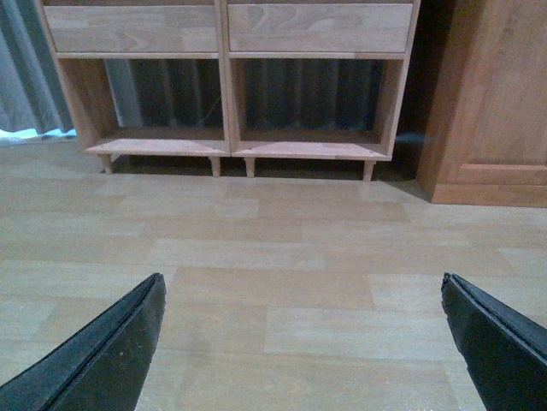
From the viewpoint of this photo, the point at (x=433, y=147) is 45.0 inches away.
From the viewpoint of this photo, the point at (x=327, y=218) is 42.4 inches away.
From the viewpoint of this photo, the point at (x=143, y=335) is 3.4 inches away.
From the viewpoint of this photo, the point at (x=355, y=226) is 41.0 inches away.
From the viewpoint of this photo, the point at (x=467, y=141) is 41.8 inches away.
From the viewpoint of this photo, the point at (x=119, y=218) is 42.1 inches away.
